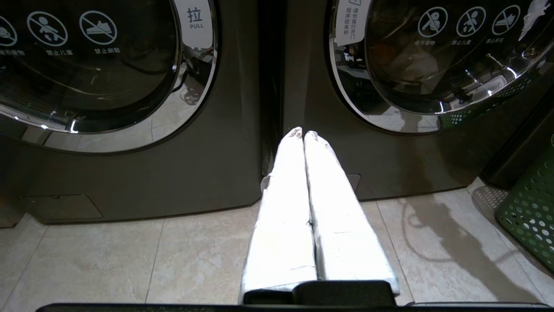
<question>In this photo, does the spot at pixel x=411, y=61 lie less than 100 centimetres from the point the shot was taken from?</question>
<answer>yes</answer>
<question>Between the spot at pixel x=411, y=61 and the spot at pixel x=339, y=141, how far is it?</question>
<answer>Around 24 centimetres, point to point.</answer>
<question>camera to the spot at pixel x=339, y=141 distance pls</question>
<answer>Roughly 72 centimetres from the viewpoint.</answer>
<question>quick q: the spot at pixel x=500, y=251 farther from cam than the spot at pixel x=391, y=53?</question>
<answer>yes</answer>
